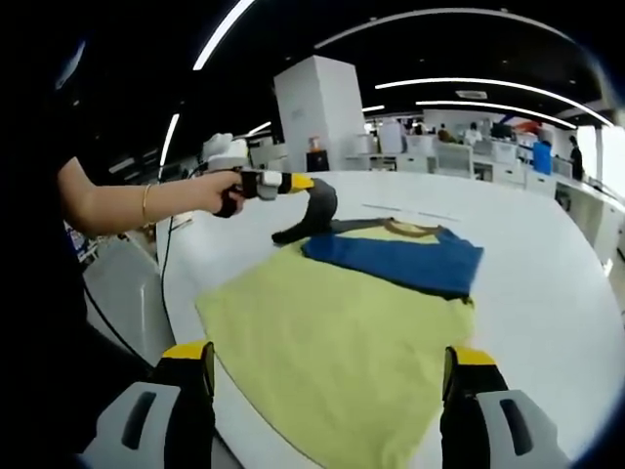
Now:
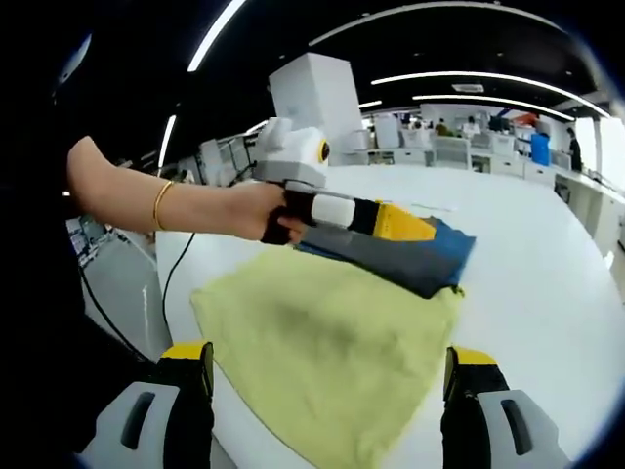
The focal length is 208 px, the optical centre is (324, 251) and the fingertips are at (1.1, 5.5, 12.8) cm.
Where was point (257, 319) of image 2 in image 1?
[265, 323]
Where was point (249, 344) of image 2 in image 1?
[257, 348]
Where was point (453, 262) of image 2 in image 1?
[462, 272]
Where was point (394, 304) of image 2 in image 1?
[405, 313]
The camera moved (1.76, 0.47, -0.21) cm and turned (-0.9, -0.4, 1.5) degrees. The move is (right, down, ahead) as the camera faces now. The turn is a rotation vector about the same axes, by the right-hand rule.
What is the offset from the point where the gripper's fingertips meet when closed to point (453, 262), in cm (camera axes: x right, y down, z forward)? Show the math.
Same point in image 1: (462, 272)
Lens distortion: too large to triangulate
Depth by eye: about 25.1 cm
Right of the camera: about 18.1 cm
Down from the camera: about 1.5 cm
From the fingertips = (right, down, depth) - fingertips = (18.1, 1.5, 25.1) - (1.1, 5.5, 12.8) = (17.0, -4.0, 12.3) cm
Between the fingers? no
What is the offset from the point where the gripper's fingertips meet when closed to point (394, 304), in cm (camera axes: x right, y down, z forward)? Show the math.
Same point in image 1: (405, 313)
Lens distortion: too large to triangulate
Depth by eye: about 22.3 cm
Right of the camera: about 7.9 cm
Down from the camera: about 6.1 cm
From the fingertips = (right, down, depth) - fingertips = (7.9, 6.1, 22.3) - (1.1, 5.5, 12.8) = (6.8, 0.6, 9.5) cm
Between the fingers? no
